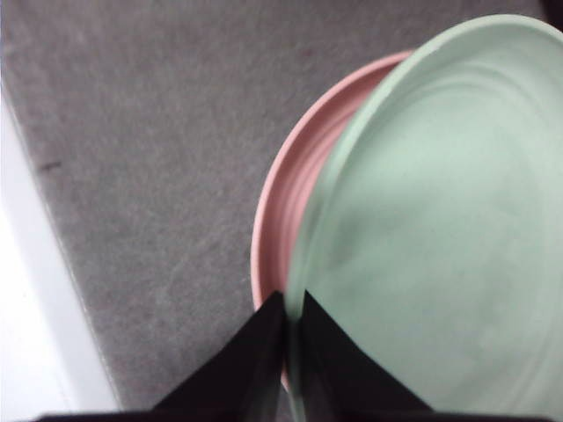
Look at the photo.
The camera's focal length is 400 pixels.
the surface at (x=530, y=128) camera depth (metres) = 0.164
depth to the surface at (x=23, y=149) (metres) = 0.186
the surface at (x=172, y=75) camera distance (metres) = 0.202
